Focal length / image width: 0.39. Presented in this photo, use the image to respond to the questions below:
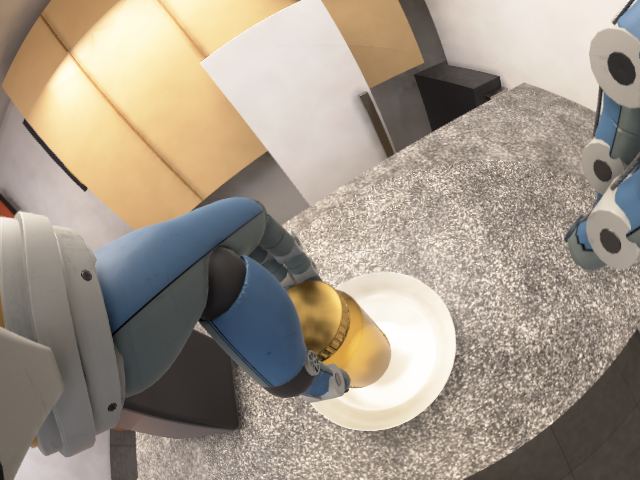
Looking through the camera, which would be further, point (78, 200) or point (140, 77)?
point (78, 200)

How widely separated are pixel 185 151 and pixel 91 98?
63.9 centimetres

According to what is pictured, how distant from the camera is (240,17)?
76.3 cm

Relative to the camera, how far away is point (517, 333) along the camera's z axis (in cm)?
28.5

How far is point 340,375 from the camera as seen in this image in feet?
0.618

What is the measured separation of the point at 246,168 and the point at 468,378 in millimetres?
1687

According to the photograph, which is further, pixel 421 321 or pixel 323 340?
pixel 421 321

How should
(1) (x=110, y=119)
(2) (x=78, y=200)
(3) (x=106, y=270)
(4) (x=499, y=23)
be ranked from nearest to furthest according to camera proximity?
(3) (x=106, y=270), (4) (x=499, y=23), (1) (x=110, y=119), (2) (x=78, y=200)

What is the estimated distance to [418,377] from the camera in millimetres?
321

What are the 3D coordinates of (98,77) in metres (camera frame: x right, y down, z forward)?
(-1.076, -0.789, 0.680)

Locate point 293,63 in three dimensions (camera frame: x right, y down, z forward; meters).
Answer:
(-0.098, -0.655, 0.763)

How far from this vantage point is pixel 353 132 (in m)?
1.010

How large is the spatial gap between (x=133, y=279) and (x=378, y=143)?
1155 mm

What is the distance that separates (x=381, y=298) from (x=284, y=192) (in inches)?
60.22

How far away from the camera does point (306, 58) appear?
0.761m

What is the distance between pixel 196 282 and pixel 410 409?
0.340 meters

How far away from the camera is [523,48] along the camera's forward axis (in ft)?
1.954

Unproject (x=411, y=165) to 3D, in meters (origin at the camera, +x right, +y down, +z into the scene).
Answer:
(0.250, -0.204, 0.632)

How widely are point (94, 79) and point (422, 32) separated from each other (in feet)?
6.697

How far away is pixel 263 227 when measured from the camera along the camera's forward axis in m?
0.178

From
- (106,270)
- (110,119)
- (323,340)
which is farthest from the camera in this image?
(110,119)

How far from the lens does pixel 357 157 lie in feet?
3.593

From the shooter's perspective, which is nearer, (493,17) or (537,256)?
(537,256)
